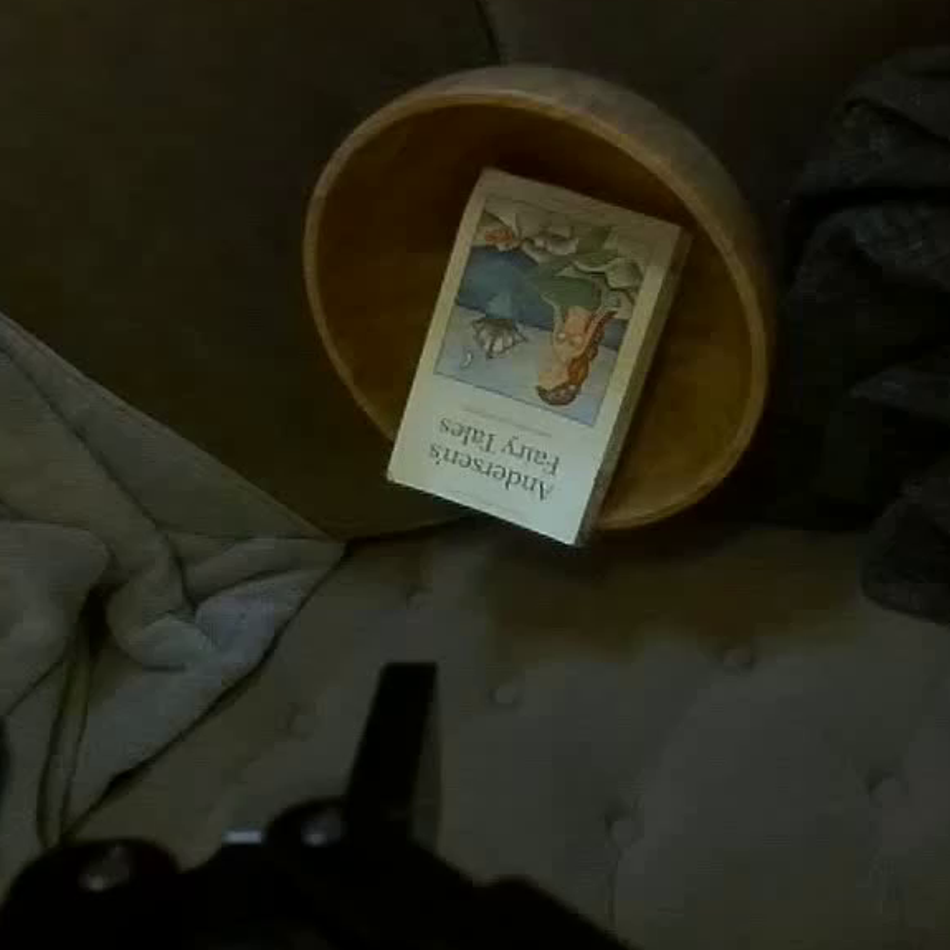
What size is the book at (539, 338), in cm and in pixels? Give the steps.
Physical size: about 19.0 cm
Edges: (482, 510), (587, 197)
Size in the image = sqrt((587 - 482)^2 + (510 - 197)^2) = 330 px
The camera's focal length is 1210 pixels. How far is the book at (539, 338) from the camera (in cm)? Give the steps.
Distance = focal length * physical size / size in the image = 1210 * 19.0 / 330 = 69.7 cm
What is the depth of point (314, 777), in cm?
85.8
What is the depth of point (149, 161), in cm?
78.2
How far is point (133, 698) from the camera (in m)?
0.92
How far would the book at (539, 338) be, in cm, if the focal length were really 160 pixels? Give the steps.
Distance = focal length * physical size / size in the image = 160 * 19.0 / 330 = 9.2 cm
